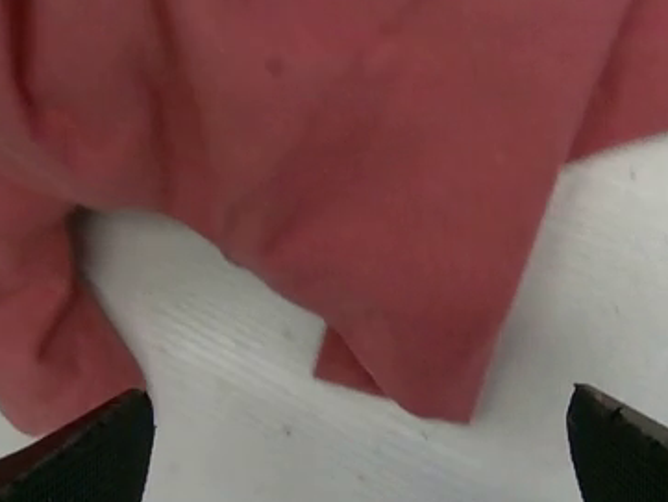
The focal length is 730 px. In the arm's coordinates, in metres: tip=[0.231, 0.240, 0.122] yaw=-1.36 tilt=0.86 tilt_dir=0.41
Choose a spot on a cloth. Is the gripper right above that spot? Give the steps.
Cloth: at (339, 60)
Spot straight below the gripper: (420, 350)
Gap right in the image ≈ -0.018 m
Gap up in the image ≈ 0.082 m
Image right, in the arm's axes = (cos(yaw), sin(yaw)) = (cos(-1.36), sin(-1.36)) = (0.209, -0.978)
Image up, in the arm's axes = (-sin(yaw), cos(yaw)) = (0.978, 0.209)
Move = gap right × image right + gap up × image up = -0.018 × (0.209, -0.978) + 0.082 × (0.978, 0.209) = (0.076, 0.035) m
Target = tip + move = (0.231, 0.240) + (0.076, 0.035) = (0.307, 0.275) m
Length of the move = √(0.076² + 0.035²) = 0.084 m
Lined up (within 0.02 m)? 0.084 ≥ 0.02, so no
